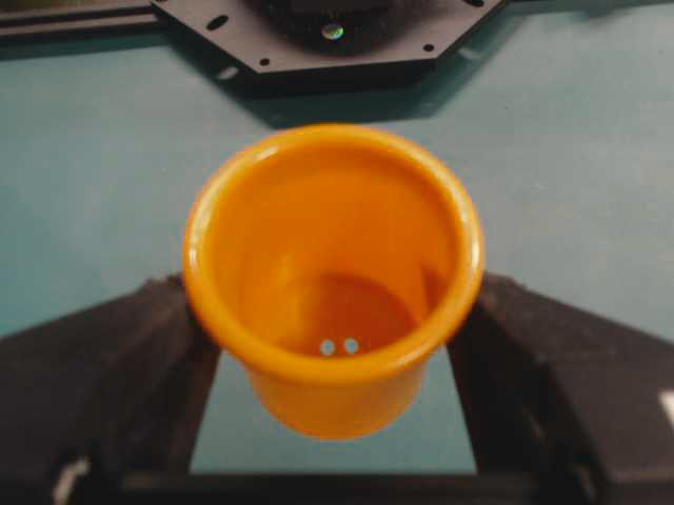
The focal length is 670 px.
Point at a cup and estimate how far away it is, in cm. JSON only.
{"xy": [333, 253], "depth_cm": 15.8}
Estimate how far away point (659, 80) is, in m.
0.321
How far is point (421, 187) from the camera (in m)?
0.133
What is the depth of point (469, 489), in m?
0.075
